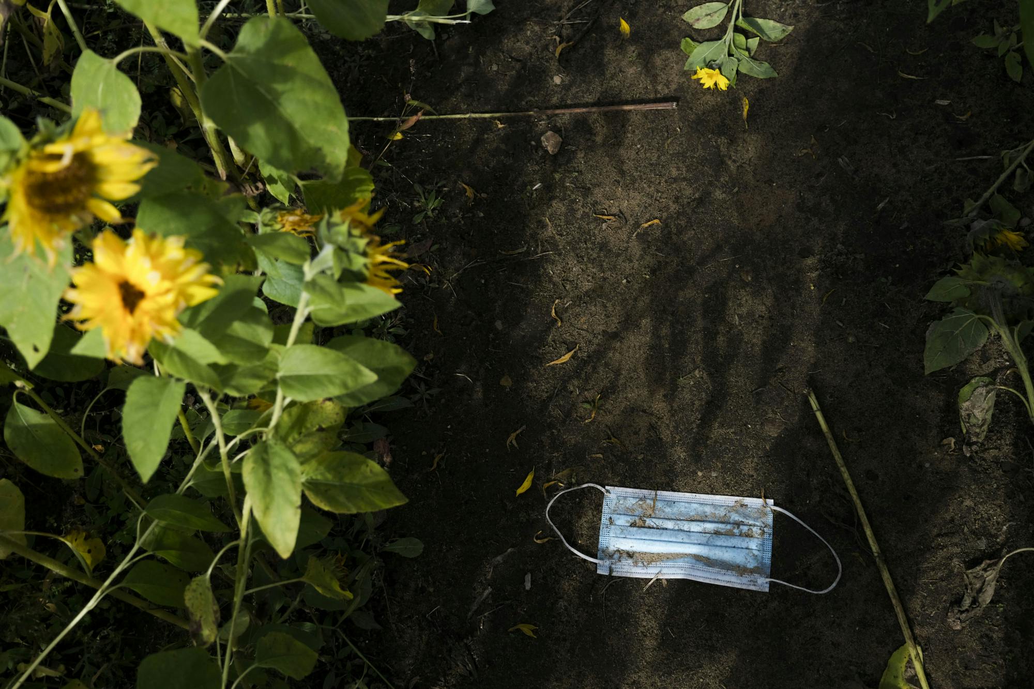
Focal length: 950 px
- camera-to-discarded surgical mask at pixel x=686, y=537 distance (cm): 103.4
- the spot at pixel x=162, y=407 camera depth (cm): 55.9
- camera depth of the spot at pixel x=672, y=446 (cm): 105.0
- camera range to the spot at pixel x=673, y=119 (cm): 112.0
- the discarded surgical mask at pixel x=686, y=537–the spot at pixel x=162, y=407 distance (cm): 64.0
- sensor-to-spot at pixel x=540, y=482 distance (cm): 104.7
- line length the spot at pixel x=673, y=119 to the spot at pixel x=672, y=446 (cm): 38.4
